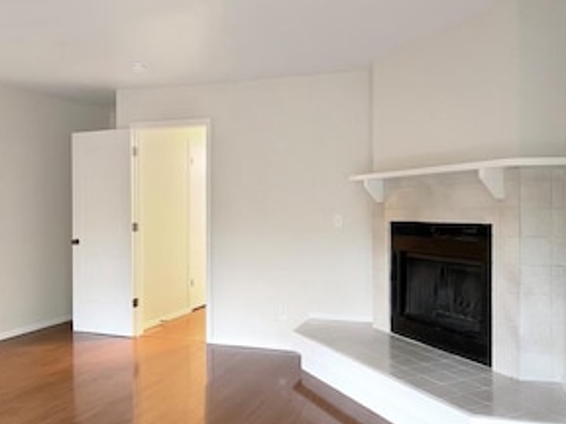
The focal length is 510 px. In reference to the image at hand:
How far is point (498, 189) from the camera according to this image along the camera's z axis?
2847 millimetres

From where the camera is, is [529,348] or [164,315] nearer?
[529,348]

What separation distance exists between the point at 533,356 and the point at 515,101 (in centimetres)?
144

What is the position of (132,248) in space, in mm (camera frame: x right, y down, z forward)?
(-1495, 367, 5075)

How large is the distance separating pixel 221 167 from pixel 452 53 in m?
2.37

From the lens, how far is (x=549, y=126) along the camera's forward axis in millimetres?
2813

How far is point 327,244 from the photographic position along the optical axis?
448 cm

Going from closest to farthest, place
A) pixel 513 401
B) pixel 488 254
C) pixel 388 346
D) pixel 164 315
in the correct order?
pixel 513 401, pixel 488 254, pixel 388 346, pixel 164 315

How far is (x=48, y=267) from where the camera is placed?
5.56 m

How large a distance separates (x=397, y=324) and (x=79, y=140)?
3.75 m

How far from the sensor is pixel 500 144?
2951 mm

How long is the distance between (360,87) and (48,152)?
11.3ft

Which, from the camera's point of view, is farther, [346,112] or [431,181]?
[346,112]

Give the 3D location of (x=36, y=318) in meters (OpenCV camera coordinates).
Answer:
(-2.61, 1.14, 5.39)

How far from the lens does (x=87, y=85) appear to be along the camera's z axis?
499 centimetres

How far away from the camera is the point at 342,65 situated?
4259 millimetres

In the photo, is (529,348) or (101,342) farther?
(101,342)

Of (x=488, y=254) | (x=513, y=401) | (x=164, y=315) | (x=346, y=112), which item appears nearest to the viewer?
(x=513, y=401)

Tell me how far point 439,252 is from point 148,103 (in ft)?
10.6

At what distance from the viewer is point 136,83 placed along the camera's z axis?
4925 millimetres

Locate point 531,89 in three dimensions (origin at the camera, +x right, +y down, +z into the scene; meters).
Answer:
(1.41, -0.69, 2.84)

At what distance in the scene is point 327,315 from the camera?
446 cm

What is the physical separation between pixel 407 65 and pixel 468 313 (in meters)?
1.81
